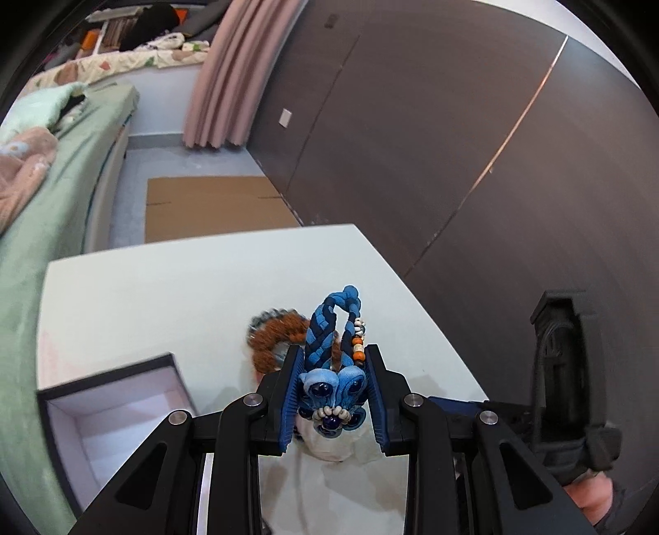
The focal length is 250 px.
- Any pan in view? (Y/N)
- N.
